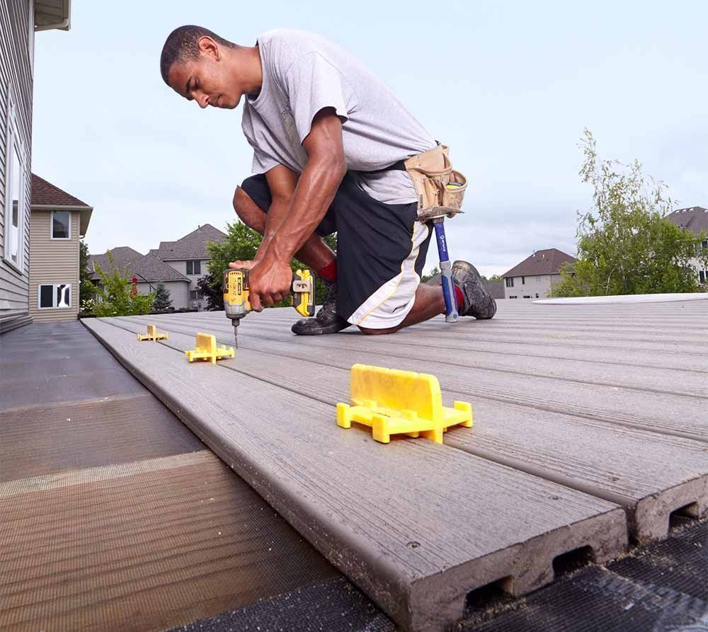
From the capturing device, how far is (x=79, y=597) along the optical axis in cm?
41

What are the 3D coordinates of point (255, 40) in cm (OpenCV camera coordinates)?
(-46, -129, 221)

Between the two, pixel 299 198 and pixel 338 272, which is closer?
pixel 299 198

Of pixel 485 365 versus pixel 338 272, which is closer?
pixel 485 365

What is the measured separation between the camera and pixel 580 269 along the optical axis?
609 inches

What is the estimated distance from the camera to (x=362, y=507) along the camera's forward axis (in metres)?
0.46

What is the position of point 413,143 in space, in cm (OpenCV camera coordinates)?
(31, -89, 243)

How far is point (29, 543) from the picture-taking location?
51cm

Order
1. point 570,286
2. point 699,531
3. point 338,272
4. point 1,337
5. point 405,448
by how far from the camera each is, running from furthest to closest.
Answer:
point 570,286
point 1,337
point 338,272
point 405,448
point 699,531

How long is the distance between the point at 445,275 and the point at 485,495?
2.01m

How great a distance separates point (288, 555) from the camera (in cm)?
47

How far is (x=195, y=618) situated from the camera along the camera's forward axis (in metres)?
0.38

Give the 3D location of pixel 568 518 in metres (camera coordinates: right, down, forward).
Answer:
(0.19, 0.18, 0.41)

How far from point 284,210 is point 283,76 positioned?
67 cm

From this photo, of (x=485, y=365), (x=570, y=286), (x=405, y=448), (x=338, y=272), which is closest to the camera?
(x=405, y=448)

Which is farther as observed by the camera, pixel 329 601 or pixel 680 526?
pixel 680 526

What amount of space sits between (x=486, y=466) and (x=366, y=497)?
0.52 ft

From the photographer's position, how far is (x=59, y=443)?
857 mm

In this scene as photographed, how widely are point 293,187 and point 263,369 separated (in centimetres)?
149

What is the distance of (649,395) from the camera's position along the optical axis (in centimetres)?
86

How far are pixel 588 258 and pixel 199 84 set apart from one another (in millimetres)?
15631

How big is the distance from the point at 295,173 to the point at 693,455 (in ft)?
7.72

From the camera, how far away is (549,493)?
0.47 metres
